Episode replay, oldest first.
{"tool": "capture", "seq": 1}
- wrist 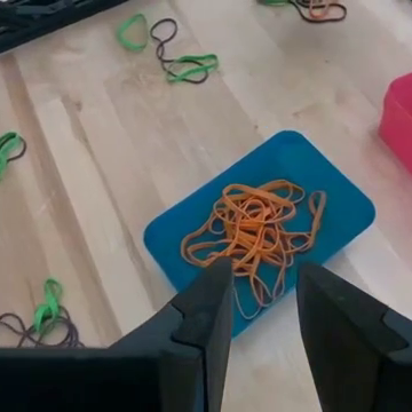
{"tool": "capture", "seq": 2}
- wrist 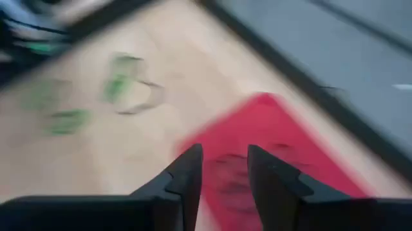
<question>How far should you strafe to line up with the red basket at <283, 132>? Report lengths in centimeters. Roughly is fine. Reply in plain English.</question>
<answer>8 centimetres to the right to line up with the red basket at <283, 132>.</answer>
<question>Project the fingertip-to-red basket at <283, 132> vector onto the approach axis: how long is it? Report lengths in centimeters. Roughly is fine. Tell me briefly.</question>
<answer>Roughly 14 centimetres.</answer>
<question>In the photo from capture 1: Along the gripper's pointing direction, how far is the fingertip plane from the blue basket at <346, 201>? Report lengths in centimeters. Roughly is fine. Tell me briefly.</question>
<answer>The blue basket at <346, 201>: 25 centimetres.</answer>
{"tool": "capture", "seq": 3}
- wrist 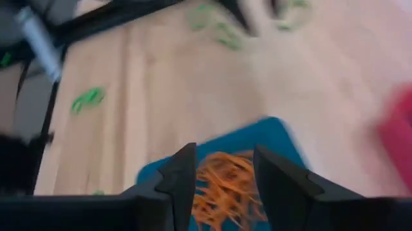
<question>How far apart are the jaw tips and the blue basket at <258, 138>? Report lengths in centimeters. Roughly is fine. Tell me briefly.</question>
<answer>Close to 16 centimetres.</answer>
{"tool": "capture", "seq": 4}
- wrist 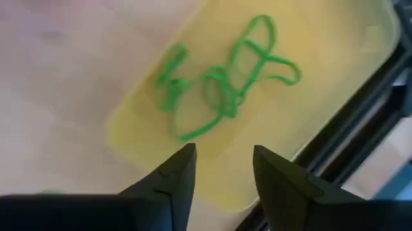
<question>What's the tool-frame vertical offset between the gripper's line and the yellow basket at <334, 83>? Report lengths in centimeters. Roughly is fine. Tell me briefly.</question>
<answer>Nudge it 1 centimetre up.</answer>
